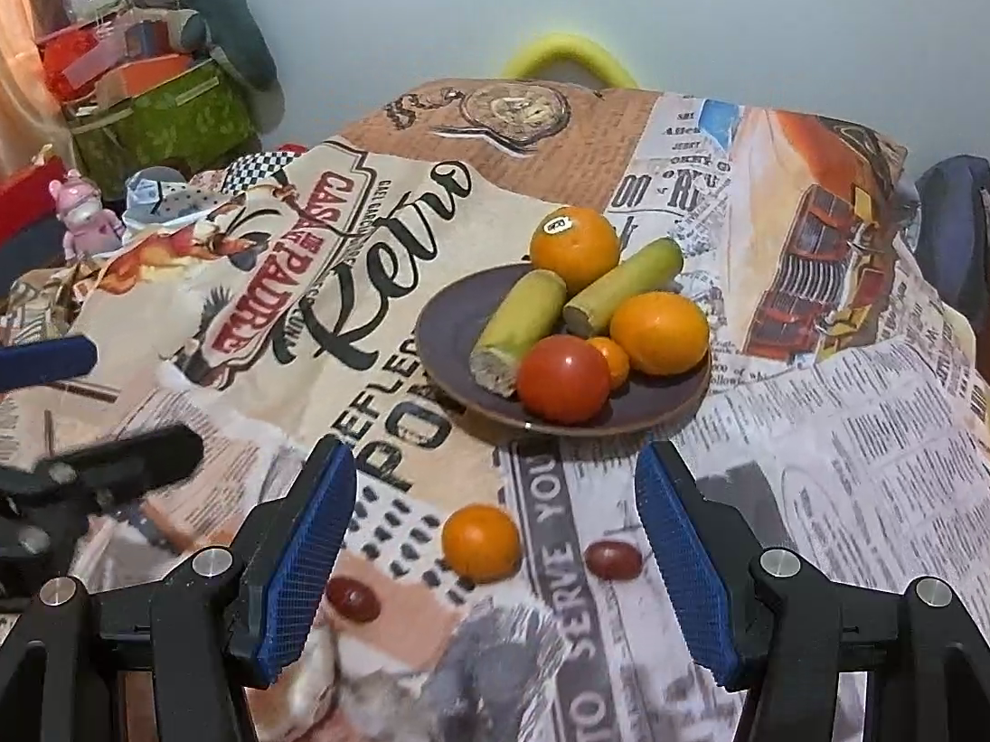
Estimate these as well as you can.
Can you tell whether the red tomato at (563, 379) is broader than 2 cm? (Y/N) Y
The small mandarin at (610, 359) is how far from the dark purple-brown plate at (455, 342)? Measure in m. 0.11 m
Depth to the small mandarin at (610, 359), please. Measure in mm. 324 mm
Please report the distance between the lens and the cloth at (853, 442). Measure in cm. 28 cm
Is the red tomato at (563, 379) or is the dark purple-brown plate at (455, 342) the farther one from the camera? the dark purple-brown plate
